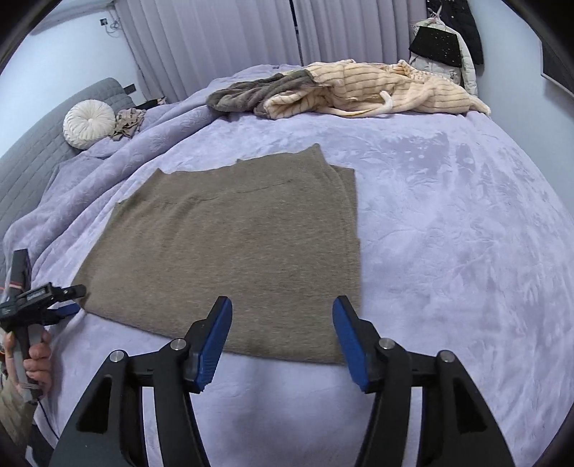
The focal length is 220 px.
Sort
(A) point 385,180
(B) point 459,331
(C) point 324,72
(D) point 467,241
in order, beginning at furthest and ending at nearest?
1. (C) point 324,72
2. (A) point 385,180
3. (D) point 467,241
4. (B) point 459,331

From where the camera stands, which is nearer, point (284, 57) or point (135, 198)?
point (135, 198)

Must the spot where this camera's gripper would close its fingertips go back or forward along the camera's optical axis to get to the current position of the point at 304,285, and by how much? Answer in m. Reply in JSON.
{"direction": "forward", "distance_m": 0.056}

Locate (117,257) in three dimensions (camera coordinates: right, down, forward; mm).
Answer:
(-257, 19, 279)

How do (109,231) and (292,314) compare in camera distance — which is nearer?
(292,314)

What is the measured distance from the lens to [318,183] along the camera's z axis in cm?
26.7

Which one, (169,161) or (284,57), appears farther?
(284,57)

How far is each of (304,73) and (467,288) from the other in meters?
0.485

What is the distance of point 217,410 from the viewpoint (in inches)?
5.43

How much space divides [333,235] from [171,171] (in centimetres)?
36.4

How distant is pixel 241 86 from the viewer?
23.00 inches

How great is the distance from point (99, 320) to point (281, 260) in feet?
0.890

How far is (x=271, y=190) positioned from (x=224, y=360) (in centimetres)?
21.0

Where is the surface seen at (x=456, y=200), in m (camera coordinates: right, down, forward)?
(0.233, -0.060, 0.219)

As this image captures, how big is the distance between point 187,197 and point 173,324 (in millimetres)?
216

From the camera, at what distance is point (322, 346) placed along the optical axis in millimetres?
157

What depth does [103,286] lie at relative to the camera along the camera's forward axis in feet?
0.811

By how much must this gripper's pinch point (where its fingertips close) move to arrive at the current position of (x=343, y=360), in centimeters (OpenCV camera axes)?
(4.7, 5.1, 1.8)

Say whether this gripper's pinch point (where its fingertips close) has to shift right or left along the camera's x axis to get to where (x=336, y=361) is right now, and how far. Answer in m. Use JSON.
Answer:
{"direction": "right", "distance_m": 0.041}

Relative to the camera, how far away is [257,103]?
48.2cm

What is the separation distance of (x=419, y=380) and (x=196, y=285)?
206 millimetres

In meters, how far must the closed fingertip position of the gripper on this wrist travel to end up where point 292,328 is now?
0.051

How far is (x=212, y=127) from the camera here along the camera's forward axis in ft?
1.716

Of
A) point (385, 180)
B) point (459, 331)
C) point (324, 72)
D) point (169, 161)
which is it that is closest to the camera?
point (459, 331)

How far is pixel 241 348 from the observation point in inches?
6.61

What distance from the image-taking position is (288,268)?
7.86 inches

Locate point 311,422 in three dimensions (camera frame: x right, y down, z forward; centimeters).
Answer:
(2.2, 13.1, 12.3)
